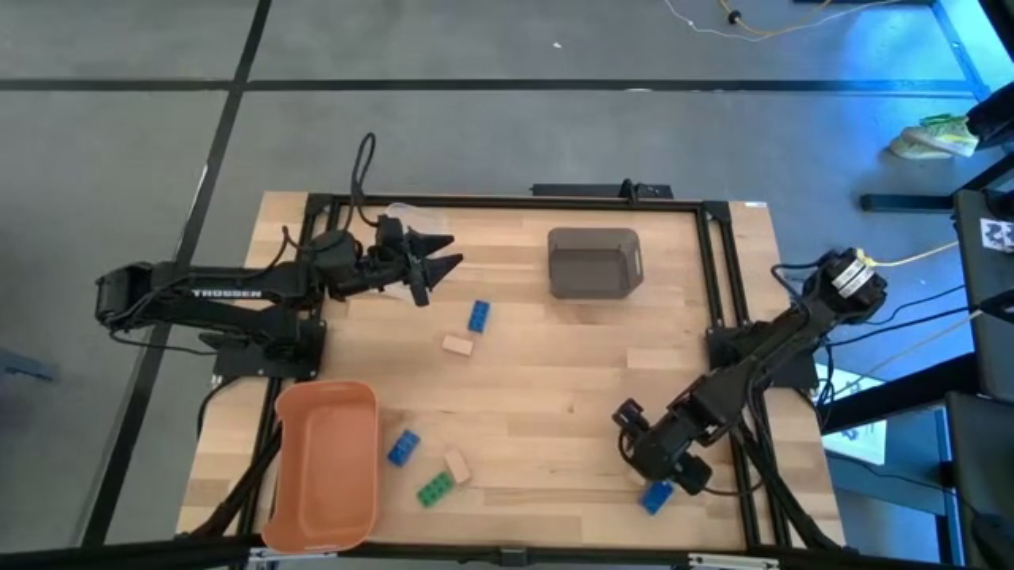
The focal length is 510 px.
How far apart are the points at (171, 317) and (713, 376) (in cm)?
81.9
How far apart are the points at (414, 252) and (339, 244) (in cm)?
16.9
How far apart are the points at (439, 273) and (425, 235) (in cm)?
8.3
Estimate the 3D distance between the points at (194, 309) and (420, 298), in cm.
36.6
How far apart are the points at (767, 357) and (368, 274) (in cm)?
59.6
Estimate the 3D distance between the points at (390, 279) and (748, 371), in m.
0.551
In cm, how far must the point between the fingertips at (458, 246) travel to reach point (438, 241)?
4.1
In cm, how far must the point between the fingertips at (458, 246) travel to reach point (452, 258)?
4.2
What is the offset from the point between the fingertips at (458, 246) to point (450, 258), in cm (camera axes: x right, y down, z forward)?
-0.9, 2.3, -3.6
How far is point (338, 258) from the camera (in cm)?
71.4
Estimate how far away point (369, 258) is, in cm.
79.9
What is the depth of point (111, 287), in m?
0.710
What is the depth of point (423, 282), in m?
0.752
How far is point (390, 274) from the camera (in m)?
0.803
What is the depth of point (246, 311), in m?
0.874
